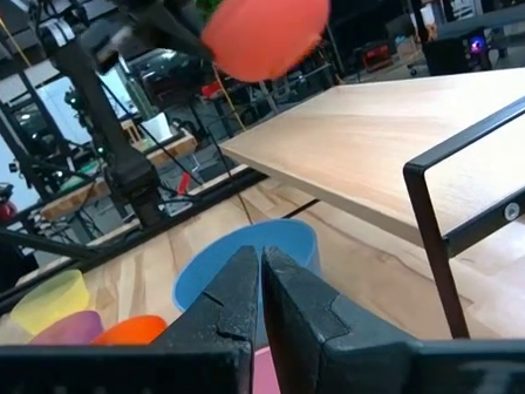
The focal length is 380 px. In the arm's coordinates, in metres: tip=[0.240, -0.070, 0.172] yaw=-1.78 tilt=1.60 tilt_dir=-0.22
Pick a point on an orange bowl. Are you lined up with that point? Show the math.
Orange bowl: pixel (133, 332)
Where the gripper would land, going straight down: below the image
Offset right in the image ~ -0.188 m
Offset up in the image ~ 0.250 m
Image right, in the arm's axes = (cos(yaw), sin(yaw)) = (cos(-1.78), sin(-1.78)) = (-0.208, -0.978)
Image up, in the arm's axes = (-sin(yaw), cos(yaw)) = (0.978, -0.208)
Move = offset right * image right + offset up * image up = -0.188 * (-0.208, -0.978) + 0.250 * (0.978, -0.208) = (0.284, 0.132) m
Goal = tip + move = (0.240, -0.070) + (0.284, 0.132) = (0.524, 0.062) m
Distance to move = sqrt(0.284**2 + 0.132**2) = 0.313 m
Lined up (within 0.02 m)? 0.313 >= 0.02, so no
